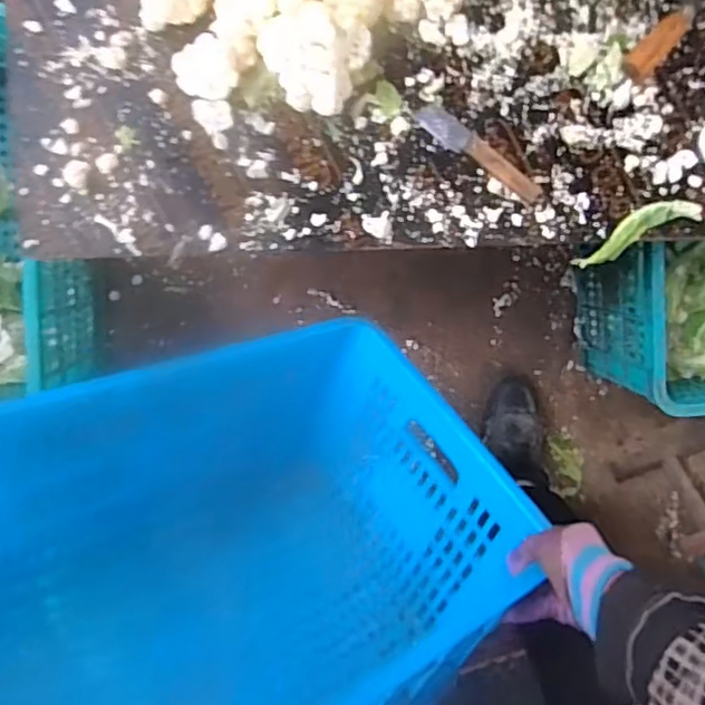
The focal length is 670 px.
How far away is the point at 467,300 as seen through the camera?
1175mm

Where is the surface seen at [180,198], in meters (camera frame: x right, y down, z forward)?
(-0.194, -0.176, 0.755)

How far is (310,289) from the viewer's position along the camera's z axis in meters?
1.159

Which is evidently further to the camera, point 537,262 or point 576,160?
point 537,262

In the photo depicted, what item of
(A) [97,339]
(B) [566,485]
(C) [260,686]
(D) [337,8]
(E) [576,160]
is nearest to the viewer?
(D) [337,8]

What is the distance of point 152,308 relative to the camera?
114.0cm

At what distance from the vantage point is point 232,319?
116.5 cm

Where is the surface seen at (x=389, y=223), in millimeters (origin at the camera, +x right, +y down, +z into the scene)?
(43, -150, 763)

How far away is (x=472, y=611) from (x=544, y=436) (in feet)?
1.726

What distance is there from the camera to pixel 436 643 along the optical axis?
0.817 meters

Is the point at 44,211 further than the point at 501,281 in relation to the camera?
No

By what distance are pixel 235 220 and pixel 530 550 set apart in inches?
18.13

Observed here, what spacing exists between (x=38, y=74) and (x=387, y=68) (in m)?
0.381

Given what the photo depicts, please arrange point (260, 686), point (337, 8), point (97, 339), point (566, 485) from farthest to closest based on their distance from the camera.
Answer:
point (566, 485) > point (97, 339) > point (260, 686) > point (337, 8)

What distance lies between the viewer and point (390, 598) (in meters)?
0.866

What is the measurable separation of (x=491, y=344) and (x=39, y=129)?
0.769 metres

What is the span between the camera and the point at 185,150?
0.745 meters

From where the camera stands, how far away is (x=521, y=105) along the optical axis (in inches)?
30.05

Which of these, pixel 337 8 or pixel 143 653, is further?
pixel 143 653

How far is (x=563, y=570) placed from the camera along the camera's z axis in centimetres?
59.0

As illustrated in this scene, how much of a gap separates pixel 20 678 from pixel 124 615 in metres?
0.113

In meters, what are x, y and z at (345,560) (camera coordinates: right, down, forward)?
(-0.008, 0.259, 0.879)

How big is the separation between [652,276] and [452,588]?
0.487 meters
